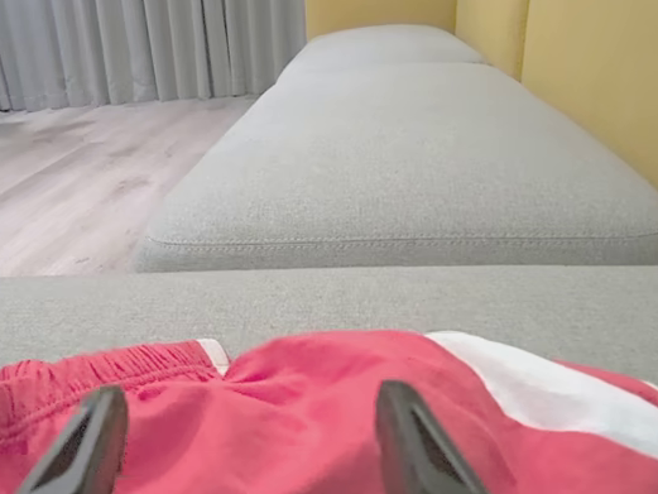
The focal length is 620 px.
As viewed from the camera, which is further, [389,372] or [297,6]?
[297,6]

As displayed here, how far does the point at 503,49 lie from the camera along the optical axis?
1.68 meters

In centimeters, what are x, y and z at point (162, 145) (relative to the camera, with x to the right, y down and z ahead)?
(-68.8, -41.3, 258.9)

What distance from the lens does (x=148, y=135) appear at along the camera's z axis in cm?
280.1

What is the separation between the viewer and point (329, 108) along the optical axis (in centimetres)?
102.6

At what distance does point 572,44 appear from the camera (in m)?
1.16

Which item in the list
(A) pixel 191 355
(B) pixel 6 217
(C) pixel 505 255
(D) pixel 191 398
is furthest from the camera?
(B) pixel 6 217

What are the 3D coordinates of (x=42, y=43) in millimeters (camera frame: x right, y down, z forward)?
(-1665, -1181, 3641)

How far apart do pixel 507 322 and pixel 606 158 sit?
19.30 inches

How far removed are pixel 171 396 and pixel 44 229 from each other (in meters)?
1.72

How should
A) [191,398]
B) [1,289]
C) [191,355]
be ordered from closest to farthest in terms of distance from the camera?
1. [191,398]
2. [191,355]
3. [1,289]

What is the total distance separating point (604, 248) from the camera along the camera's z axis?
23.41 inches

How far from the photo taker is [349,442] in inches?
6.32

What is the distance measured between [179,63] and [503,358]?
12.166 ft

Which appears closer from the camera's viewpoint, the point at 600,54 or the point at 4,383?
the point at 4,383

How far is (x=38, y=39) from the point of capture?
3.64 metres

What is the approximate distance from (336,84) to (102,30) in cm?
284.5

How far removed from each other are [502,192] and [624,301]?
0.28 metres

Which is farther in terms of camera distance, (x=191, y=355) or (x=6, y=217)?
(x=6, y=217)

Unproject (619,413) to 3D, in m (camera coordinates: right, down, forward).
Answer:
(0.088, 0.051, 0.197)

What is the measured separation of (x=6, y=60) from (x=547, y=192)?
12.604ft

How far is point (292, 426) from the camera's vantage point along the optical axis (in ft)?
0.57

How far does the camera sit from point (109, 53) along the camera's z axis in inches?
143.87
